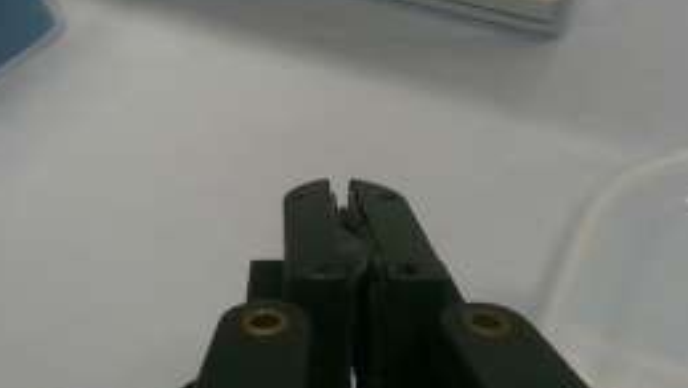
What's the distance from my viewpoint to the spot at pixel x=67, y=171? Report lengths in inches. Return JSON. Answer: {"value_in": 8.5}
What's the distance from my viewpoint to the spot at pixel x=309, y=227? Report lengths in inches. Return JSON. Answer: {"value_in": 3.7}
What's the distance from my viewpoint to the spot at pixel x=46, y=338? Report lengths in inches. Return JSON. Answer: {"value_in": 7.1}
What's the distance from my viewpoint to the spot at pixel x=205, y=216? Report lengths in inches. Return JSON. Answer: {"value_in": 7.9}
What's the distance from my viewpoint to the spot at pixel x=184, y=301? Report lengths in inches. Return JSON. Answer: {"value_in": 7.3}
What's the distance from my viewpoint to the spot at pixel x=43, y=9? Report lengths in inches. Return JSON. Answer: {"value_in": 9.5}
